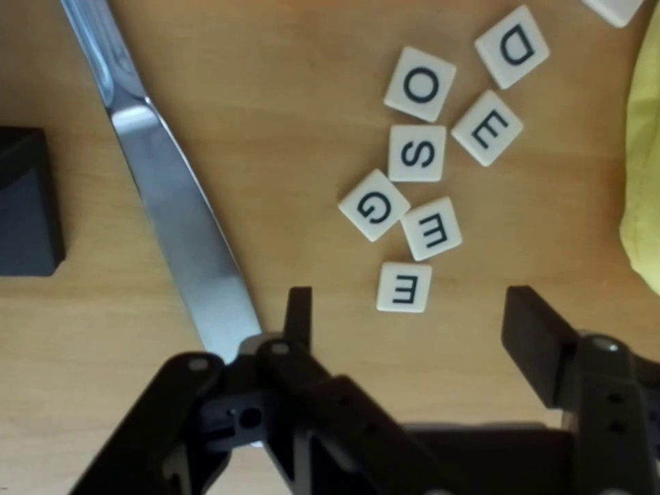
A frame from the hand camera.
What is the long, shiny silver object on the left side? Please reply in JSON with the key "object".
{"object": "table knife"}

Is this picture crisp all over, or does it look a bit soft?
A bit soft

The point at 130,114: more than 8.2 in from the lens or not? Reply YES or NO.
NO

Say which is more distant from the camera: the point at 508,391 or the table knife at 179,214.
point at 508,391

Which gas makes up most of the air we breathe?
Nitrogen

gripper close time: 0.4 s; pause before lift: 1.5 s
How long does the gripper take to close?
0.4 s

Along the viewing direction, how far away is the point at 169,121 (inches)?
6.1

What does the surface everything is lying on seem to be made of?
It seems to be made of light brown wood.

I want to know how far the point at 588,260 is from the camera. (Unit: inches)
7.7

